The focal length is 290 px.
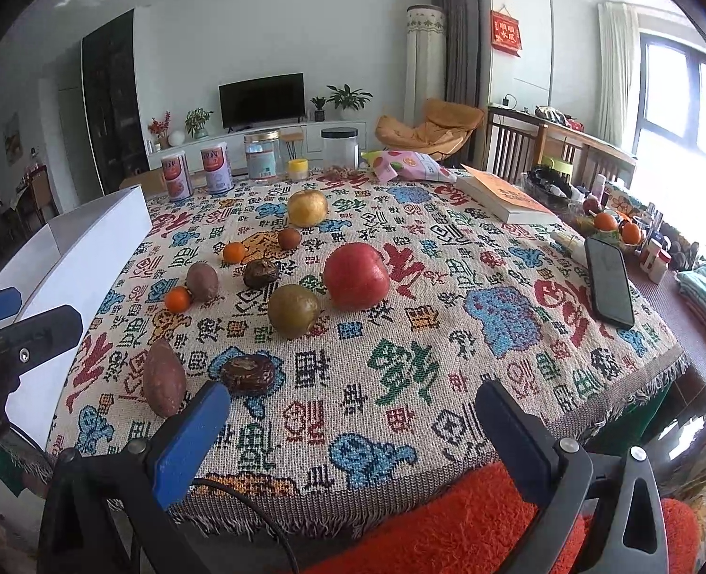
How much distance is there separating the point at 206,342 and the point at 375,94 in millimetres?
3101

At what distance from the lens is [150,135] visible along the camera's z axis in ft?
7.537

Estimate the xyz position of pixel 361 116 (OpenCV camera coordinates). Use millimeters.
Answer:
(88, -1780, 2675)

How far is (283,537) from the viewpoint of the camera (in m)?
0.145

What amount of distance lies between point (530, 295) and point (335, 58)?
305.7 centimetres

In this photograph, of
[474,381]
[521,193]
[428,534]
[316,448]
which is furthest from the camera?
[521,193]

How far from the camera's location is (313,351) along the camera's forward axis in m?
0.259

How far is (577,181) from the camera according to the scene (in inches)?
93.03

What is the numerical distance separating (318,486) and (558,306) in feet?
1.091

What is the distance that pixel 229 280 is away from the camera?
346 millimetres

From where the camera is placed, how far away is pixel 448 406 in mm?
212

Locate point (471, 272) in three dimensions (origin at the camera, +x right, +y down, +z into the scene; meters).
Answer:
(0.153, -0.019, 0.355)

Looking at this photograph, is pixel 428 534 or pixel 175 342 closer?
pixel 428 534

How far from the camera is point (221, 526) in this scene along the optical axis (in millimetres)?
145

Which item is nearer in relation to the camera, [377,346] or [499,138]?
[377,346]

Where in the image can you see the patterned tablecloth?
[394, 399]

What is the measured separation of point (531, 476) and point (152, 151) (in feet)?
11.799

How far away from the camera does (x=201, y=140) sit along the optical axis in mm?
2446
